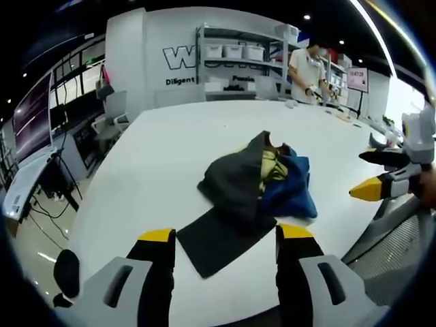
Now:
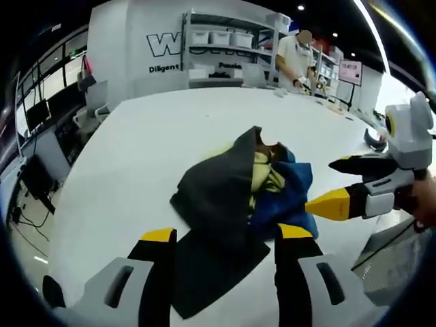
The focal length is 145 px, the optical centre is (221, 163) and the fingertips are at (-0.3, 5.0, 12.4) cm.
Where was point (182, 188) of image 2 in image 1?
[207, 176]
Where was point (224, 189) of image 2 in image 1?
[240, 175]
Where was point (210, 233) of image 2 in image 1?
[228, 209]
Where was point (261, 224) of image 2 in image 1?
[269, 201]
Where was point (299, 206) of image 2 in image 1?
[299, 188]
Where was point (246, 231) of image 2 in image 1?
[257, 208]
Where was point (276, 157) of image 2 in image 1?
[281, 153]
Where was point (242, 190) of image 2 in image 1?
[254, 178]
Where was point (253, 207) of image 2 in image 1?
[263, 190]
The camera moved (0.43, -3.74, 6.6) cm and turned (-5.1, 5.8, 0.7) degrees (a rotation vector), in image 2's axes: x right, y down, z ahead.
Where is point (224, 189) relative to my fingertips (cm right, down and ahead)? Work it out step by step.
Match in image 1: (240, 175)
Lens distortion: small
Without the rotation = (240, 175) rotated by (5.1, -5.8, -0.7) degrees = (225, 162)
Parallax in y = 162 - 189 = -27 px
Pixels from centre = 162 - 163 = -1 px
Depth = (focal length × move down - pixels from centre × move ahead) / parallax = (145 × (-3.74) - (-1) × 6.6) / (-27) = (-542.3 - (-6.6)) / (-27) = -535.7 / (-27) = 19.8 cm
Right of the camera = (x - centre x) × depth / focal length = (224 - 221) × 19.8 / 145 = 0.4 cm
Down from the camera = (y - centre y) × depth / focal length = (189 - 163) × 19.8 / 145 = 3.6 cm
Offset = (right, down, depth) - fingertips = (0.4, 3.6, 19.8) - (-0.3, 5.0, 12.4) = (0.7, -1.4, 7.4) cm
Is that point where the fingertips would close? no
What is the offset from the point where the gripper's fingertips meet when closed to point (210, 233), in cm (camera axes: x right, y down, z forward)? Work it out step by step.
Match in image 1: (228, 209)
Lens distortion: too large to triangulate
Estimated depth ≈ 16.4 cm
Right of the camera ≈ -1.3 cm
Down from the camera ≈ 8.6 cm
Offset = (right, down, depth) - fingertips = (-1.3, 8.6, 16.4) - (-0.3, 5.0, 12.4) = (-1.0, 3.6, 4.0) cm
Is that point where the fingertips would close? no
